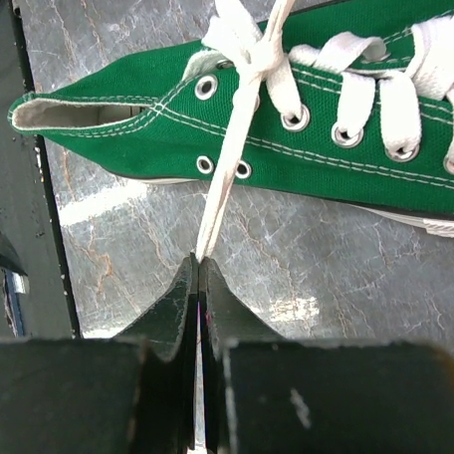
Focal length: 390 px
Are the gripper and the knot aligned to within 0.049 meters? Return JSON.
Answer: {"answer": false}
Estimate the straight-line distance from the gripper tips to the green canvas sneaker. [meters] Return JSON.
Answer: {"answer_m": 0.084}
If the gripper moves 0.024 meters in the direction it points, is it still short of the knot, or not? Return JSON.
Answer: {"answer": true}
